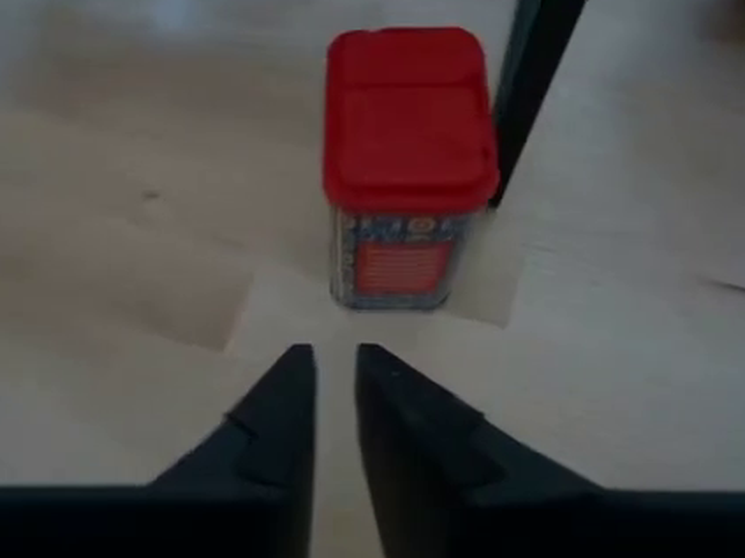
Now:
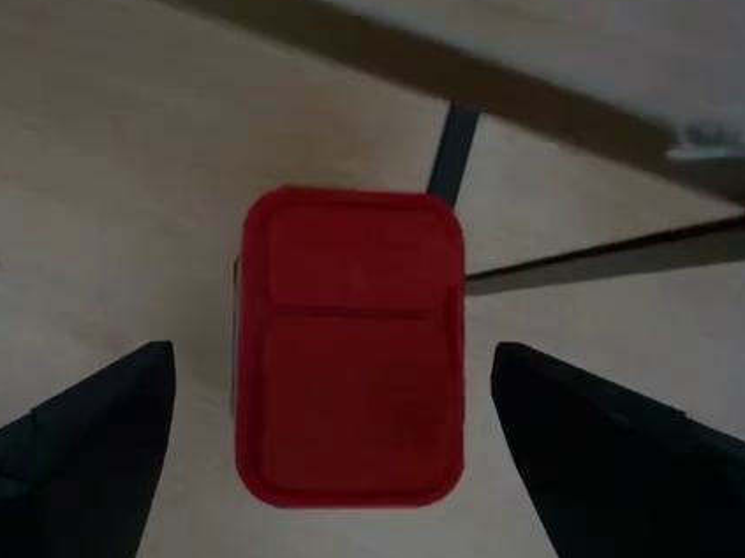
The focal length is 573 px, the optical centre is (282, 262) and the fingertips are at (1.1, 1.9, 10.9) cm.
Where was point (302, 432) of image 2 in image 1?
[370, 151]
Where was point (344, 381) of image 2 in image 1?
[399, 122]
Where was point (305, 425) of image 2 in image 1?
[372, 147]
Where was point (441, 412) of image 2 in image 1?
[475, 137]
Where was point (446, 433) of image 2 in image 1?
[481, 149]
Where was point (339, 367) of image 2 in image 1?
[395, 114]
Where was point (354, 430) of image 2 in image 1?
[409, 149]
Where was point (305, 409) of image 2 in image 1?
[372, 138]
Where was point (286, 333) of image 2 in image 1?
[357, 100]
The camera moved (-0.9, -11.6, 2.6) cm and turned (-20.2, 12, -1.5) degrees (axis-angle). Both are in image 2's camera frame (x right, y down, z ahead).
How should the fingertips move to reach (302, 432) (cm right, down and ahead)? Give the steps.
In image 1: (370, 151)
Lens distortion: small
Corrected for the turn = (370, 151) rotated by (20.2, -12, 1.5) degrees = (258, -81)
Disparity in y = -81 - 432 = -513 px
Pixels from centre = -81 - 262 = -343 px
Depth = (focal length * move down - pixels from centre * move ahead) / disparity = (573 * (-11.6) - (-343) * 2.6) / (-513) = (-6646.8 - (-891.8)) / (-513) = -5755 / (-513) = 11.2 cm
Right of the camera = (x - centre x) * depth / focal length = (302 - 282) * 11.2 / 573 = 0.4 cm
Down from the camera = (y - centre y) * depth / focal length = (432 - 262) * 11.2 / 573 = 3.3 cm
Offset = (right, down, depth) - fingertips = (0.4, 3.3, 11.2) - (1.1, 1.9, 10.9) = (-0.7, 1.4, 0.3) cm
Would closing now pinch that exact spot? maybe
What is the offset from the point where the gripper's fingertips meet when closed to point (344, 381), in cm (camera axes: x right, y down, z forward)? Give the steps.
In image 1: (399, 122)
Lens distortion: small
Corrected for the turn = (399, 122) rotated by (20.2, -12, 1.5) degrees = (292, -115)
Disparity in y = -115 - 381 = -496 px
Pixels from centre = -115 - 262 = -377 px
Depth = (focal length * move down - pixels from centre * move ahead) / disparity = (573 * (-11.6) - (-377) * 2.6) / (-496) = (-6646.8 - (-980.2)) / (-496) = -5666.6 / (-496) = 11.4 cm
Right of the camera = (x - centre x) * depth / focal length = (344 - 282) * 11.4 / 573 = 1.2 cm
Down from the camera = (y - centre y) * depth / focal length = (381 - 262) * 11.4 / 573 = 2.4 cm
Offset = (right, down, depth) - fingertips = (1.2, 2.4, 11.4) - (1.1, 1.9, 10.9) = (0.1, 0.5, 0.5) cm
Would closing now pinch that exact spot? yes
